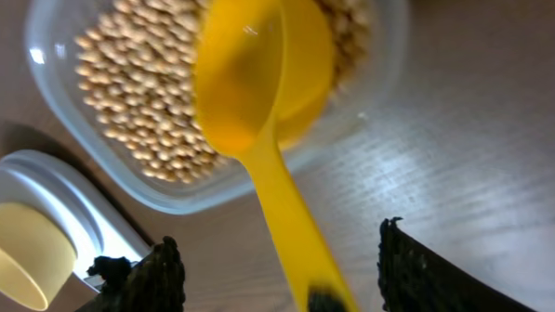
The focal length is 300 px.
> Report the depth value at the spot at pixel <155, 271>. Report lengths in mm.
About 81 mm
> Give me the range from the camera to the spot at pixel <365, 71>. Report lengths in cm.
About 11.6 cm
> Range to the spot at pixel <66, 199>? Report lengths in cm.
About 27.5 cm
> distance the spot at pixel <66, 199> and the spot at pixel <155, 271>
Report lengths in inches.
About 10.1 in
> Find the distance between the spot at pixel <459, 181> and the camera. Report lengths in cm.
About 17.7 cm
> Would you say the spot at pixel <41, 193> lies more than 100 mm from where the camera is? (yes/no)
Yes
